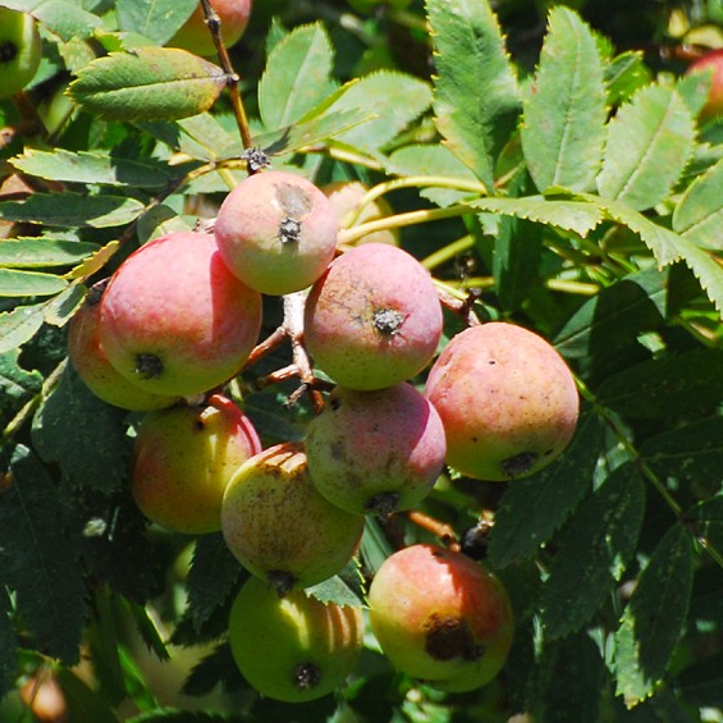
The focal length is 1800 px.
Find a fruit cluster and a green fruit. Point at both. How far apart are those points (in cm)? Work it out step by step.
Fruit cluster: pixel (344, 442), depth ≈ 30.9 cm
Green fruit: pixel (292, 641), depth ≈ 35.2 cm
Offset in the image plane ≈ 4.3 cm
Depth offset = 35.2 − 30.9 = 4.3 cm
Straight-line distance = √(offset in the image plane² + depth offset²) = √(4.3² + 4.3²) = 6.1 cm
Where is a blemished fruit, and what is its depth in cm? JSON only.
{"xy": [178, 316], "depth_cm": 30.7}
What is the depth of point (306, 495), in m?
0.319
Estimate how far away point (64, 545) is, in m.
0.352
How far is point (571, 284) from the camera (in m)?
0.401
